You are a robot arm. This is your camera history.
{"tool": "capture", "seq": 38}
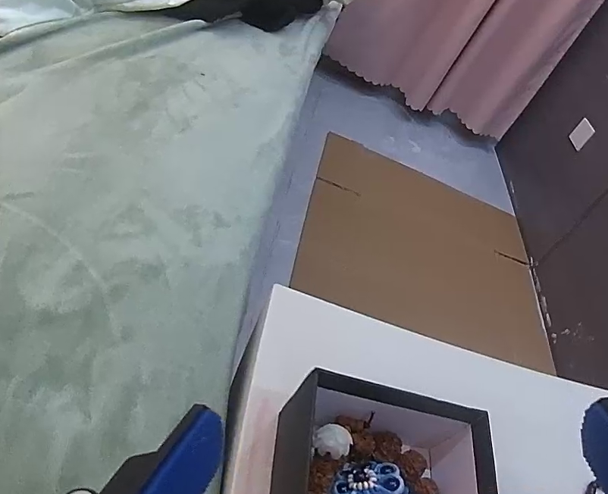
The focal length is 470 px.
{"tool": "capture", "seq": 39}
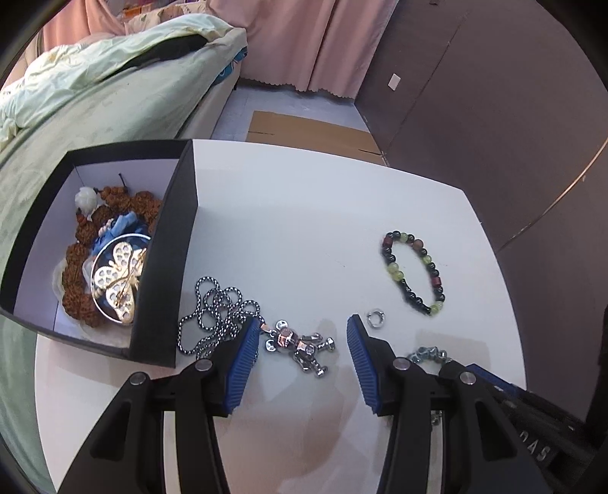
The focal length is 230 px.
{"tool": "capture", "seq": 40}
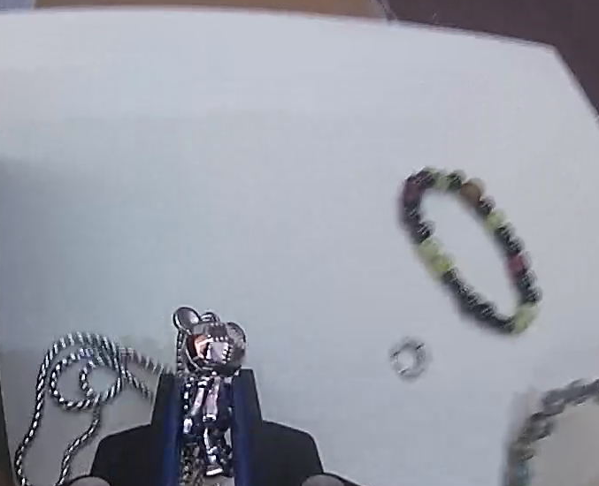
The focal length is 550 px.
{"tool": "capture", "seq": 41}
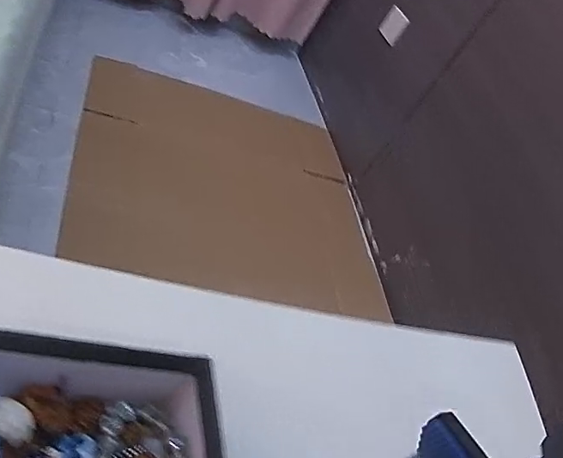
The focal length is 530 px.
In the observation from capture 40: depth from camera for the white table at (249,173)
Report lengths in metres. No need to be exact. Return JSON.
{"value_m": 0.20}
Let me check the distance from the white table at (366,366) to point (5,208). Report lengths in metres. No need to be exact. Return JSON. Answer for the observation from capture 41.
{"value_m": 0.72}
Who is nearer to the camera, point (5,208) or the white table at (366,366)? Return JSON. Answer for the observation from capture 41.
{"value": "white table at (366,366)"}
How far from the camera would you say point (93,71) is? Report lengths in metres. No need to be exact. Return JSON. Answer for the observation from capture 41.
{"value_m": 1.20}
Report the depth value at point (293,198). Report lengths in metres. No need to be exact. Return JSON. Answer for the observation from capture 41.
{"value_m": 1.23}
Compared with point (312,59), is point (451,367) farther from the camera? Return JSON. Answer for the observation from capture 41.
{"value": false}
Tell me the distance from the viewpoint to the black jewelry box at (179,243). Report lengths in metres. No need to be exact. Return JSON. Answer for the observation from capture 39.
{"value_m": 0.12}
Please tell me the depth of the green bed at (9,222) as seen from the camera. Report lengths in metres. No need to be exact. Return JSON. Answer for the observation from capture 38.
{"value_m": 0.28}
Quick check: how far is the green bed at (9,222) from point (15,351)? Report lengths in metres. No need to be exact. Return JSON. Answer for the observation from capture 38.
{"value_m": 0.10}
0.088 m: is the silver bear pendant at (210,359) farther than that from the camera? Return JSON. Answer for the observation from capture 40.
{"value": true}
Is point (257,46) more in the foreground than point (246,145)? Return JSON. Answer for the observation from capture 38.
{"value": false}
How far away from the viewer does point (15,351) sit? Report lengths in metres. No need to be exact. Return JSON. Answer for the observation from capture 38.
{"value_m": 0.22}
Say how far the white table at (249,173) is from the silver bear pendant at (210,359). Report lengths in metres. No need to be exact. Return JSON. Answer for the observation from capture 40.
{"value_m": 0.10}
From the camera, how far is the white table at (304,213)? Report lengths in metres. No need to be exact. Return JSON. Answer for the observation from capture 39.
{"value_m": 0.18}
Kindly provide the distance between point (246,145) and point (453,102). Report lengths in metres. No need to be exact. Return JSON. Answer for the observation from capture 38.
{"value_m": 1.41}
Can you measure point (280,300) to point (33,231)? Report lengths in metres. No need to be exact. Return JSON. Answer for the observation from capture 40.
{"value_m": 0.08}
